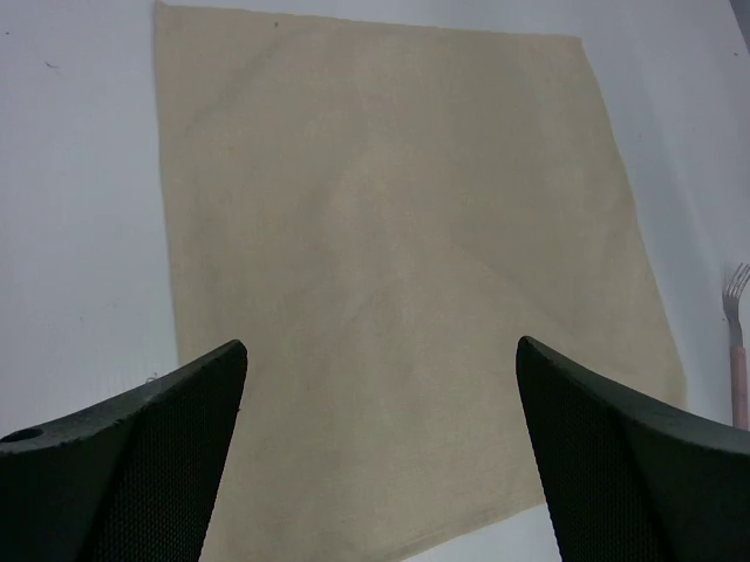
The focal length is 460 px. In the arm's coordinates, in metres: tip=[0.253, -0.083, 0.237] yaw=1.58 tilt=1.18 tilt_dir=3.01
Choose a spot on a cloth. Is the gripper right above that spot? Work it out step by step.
Cloth: pixel (400, 199)
Where the gripper would land: (286, 384)
Gap right in the picture ≈ 0.095 m
Gap up in the picture ≈ 0.170 m
Picture right, in the arm's axes = (cos(yaw), sin(yaw)) = (cos(1.58), sin(1.58)) = (-0.009, 1.000)
Picture up, in the arm's axes = (-sin(yaw), cos(yaw)) = (-1.000, -0.009)
Move = gap right × picture right + gap up × picture up = 0.095 × (-0.009, 1.000) + 0.170 × (-1.000, -0.009) = (-0.171, 0.093) m
Target = tip + move = (0.253, -0.083) + (-0.171, 0.093) = (0.082, 0.010) m
Length of the move = √((-0.171)² + 0.093²) = 0.195 m
Lined up (within 0.02 m)? 0.195 ≥ 0.02, so no
